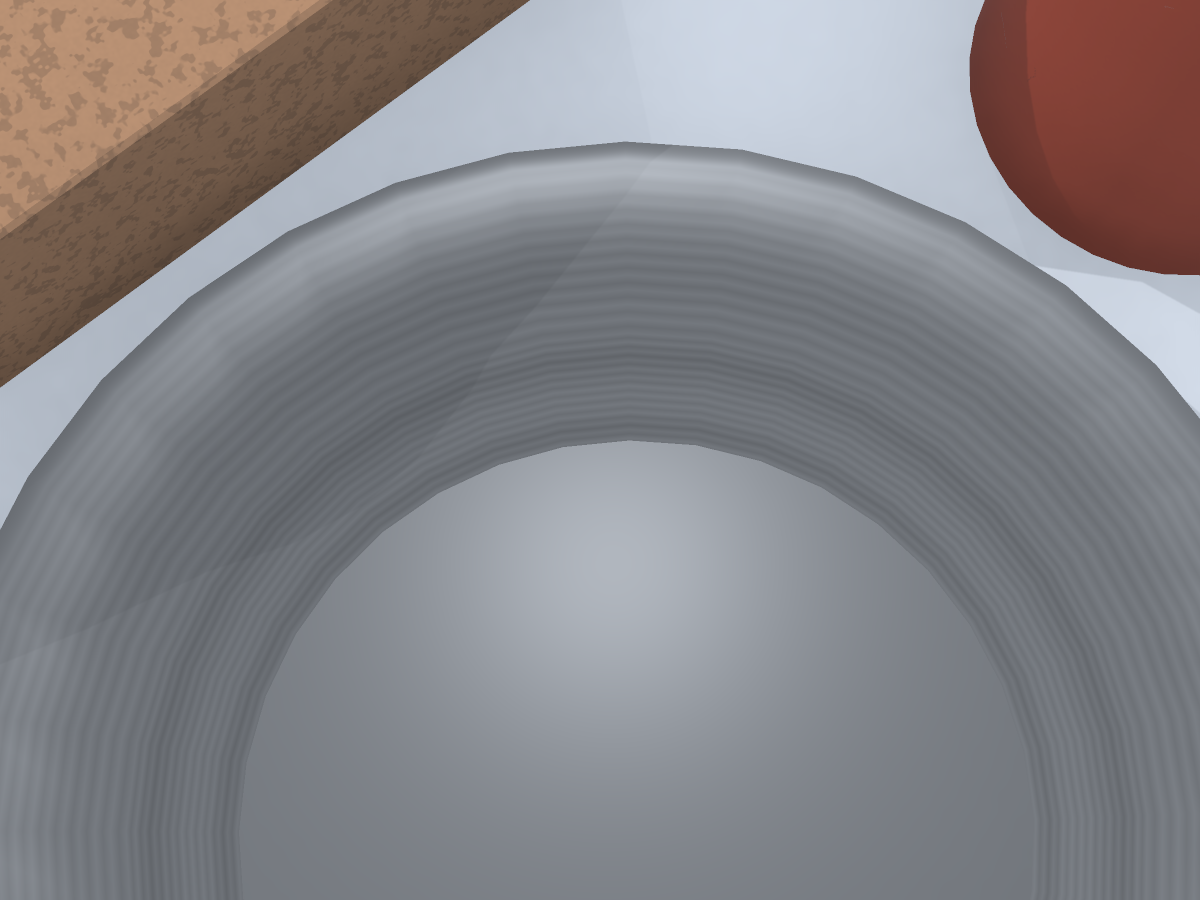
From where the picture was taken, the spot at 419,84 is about 35.1 cm away.
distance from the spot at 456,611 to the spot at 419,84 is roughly 8.5 cm
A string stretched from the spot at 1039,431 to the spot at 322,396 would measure 10.5 cm.
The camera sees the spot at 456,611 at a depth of 32.7 cm.
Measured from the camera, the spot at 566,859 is 31.9 cm away.
